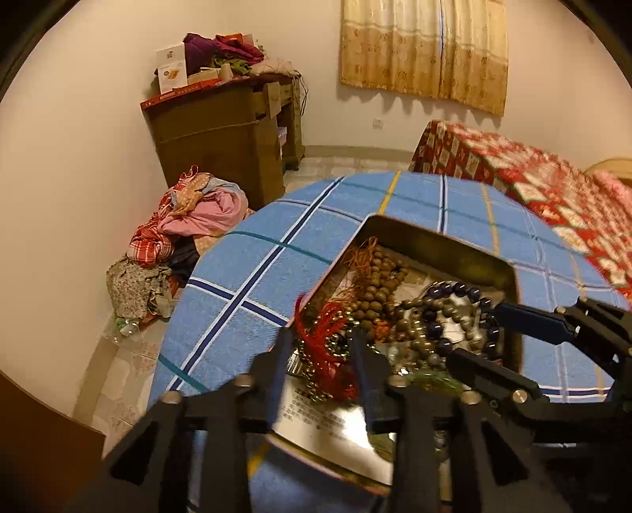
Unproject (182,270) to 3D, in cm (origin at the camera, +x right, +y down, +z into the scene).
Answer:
(-60.0, -0.9, 95.0)

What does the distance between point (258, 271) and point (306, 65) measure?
2080 mm

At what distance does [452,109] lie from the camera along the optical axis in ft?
5.07

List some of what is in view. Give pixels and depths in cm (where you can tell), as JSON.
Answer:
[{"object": "red knotted cord", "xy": [318, 350]}, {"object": "metal tin", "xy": [439, 241], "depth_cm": 20.0}, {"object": "wooden desk", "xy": [225, 126], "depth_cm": 87.6}, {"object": "red-covered bed", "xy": [533, 186]}]

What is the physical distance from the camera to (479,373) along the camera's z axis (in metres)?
0.09

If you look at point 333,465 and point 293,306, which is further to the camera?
point 293,306

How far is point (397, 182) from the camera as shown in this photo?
347 millimetres

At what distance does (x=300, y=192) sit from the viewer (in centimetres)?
31.8

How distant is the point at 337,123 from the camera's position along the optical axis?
72.14 inches

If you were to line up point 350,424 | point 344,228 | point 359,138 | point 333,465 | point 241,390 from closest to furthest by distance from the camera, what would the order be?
point 241,390, point 333,465, point 350,424, point 344,228, point 359,138

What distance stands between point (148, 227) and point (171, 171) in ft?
1.18

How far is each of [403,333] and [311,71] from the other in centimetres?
214.4

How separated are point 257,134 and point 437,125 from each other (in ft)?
2.88

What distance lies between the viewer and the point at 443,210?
11.53 inches

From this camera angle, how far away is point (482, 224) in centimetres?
27.4

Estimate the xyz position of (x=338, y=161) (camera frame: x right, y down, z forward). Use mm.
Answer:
(171, -975, 1984)

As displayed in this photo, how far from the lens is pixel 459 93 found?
131.9 cm

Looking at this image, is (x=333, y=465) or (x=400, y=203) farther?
(x=400, y=203)
